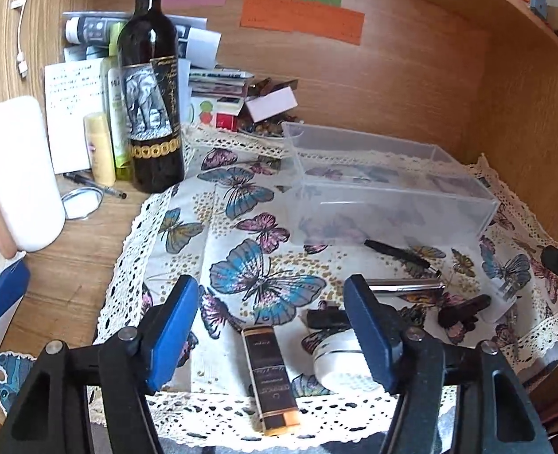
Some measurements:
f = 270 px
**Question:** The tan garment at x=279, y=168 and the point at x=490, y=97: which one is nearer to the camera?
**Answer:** The camera can't see the tan garment from here.

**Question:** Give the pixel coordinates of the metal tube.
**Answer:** x=404, y=285

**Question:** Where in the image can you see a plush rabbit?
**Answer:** I'd need a view that shows the plush rabbit, and this one doesn't.

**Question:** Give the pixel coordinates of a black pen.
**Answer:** x=395, y=252

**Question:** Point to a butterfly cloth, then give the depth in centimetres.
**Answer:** x=254, y=274, 23.1 cm

